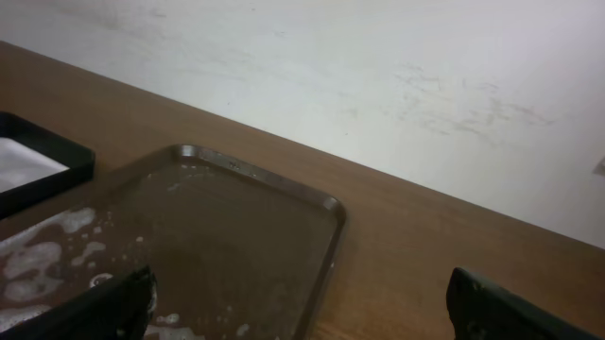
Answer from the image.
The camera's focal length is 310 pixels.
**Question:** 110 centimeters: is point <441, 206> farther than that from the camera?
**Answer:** No

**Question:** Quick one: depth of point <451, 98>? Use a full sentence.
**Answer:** The depth at point <451, 98> is 54.8 centimeters.

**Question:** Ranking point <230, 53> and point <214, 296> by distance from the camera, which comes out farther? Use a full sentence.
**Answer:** Of point <230, 53> and point <214, 296>, the camera is farther from point <230, 53>.

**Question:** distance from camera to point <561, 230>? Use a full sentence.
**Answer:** Point <561, 230> has a depth from the camera of 57.4 centimeters.

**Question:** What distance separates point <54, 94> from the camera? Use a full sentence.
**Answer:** Measured from the camera, point <54, 94> is 58.8 centimeters away.

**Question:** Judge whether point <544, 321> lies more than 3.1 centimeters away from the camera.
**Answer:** Yes

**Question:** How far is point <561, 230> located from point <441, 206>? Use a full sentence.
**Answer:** The distance of point <561, 230> from point <441, 206> is about 24.2 centimeters.

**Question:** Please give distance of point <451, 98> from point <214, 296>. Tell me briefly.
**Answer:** Straight-line distance, point <451, 98> to point <214, 296>: 50.4 centimeters.

